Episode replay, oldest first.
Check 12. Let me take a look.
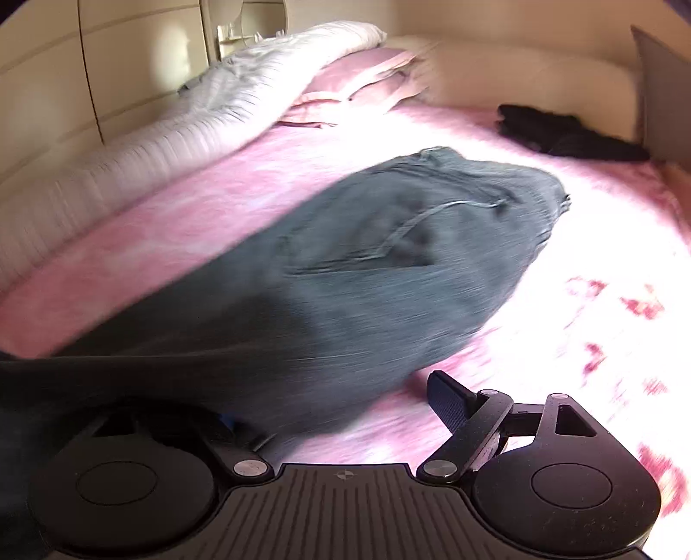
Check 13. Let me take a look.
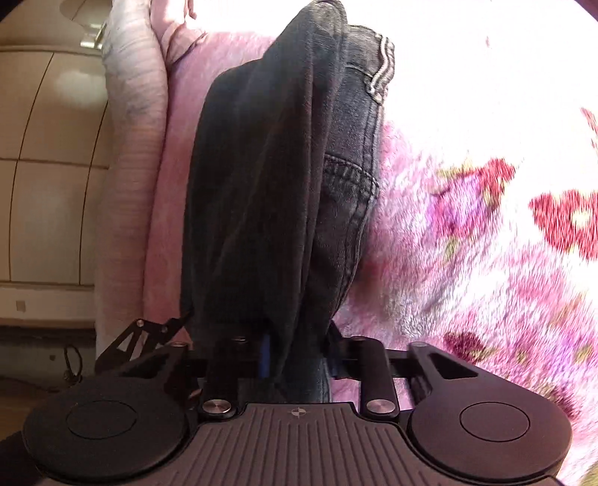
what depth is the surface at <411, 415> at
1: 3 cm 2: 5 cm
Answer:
2: 5 cm
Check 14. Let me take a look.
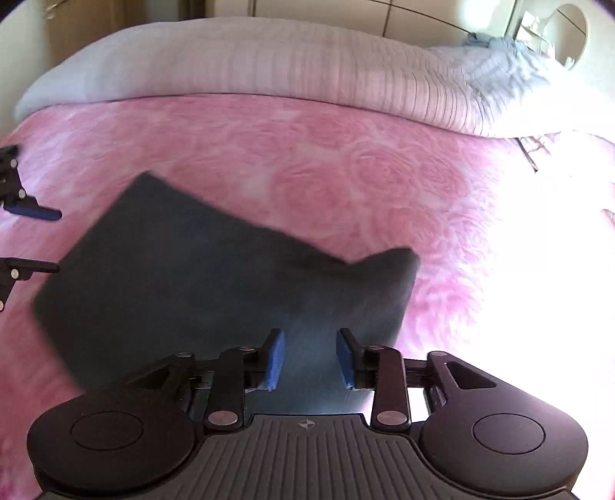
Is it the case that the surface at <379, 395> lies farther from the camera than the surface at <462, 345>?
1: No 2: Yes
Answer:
1: No
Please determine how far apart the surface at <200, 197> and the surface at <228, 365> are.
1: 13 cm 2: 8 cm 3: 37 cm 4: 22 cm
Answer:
4: 22 cm
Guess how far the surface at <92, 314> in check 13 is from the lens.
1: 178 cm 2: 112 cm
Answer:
1: 178 cm
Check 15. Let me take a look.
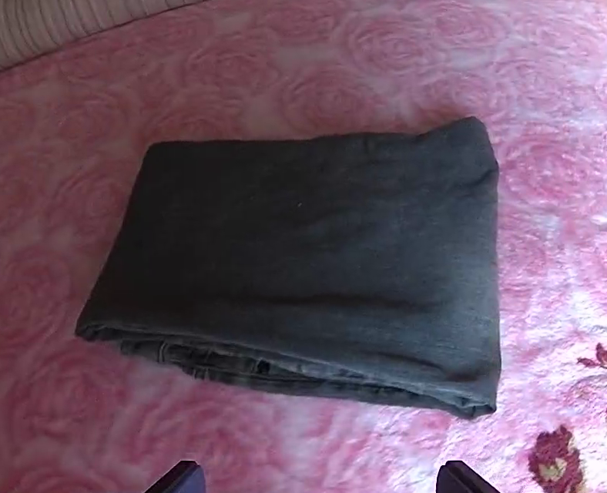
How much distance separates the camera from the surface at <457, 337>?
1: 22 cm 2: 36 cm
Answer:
2: 36 cm
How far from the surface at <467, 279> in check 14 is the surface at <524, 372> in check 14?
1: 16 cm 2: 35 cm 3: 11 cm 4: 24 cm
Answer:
3: 11 cm
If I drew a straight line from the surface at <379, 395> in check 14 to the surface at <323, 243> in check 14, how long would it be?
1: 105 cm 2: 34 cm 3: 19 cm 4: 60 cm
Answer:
3: 19 cm
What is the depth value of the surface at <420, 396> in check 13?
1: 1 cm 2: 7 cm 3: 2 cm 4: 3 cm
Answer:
2: 7 cm
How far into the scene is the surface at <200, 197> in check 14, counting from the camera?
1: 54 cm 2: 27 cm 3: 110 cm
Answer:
2: 27 cm
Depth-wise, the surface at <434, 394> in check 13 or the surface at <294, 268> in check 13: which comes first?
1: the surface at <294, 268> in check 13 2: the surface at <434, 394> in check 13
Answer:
2: the surface at <434, 394> in check 13
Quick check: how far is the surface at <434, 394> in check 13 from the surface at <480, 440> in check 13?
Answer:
2 cm
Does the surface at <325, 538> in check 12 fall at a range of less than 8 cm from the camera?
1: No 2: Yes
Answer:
2: Yes
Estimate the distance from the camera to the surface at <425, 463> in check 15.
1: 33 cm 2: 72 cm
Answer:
1: 33 cm
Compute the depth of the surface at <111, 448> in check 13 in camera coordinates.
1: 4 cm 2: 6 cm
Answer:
1: 4 cm
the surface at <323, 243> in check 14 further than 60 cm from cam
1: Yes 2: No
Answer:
2: No
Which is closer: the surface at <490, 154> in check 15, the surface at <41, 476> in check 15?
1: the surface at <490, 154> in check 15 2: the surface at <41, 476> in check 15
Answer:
2: the surface at <41, 476> in check 15
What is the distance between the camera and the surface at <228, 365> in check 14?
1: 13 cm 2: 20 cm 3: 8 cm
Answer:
3: 8 cm
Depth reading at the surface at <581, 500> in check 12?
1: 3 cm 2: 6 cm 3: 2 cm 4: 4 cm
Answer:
4: 4 cm
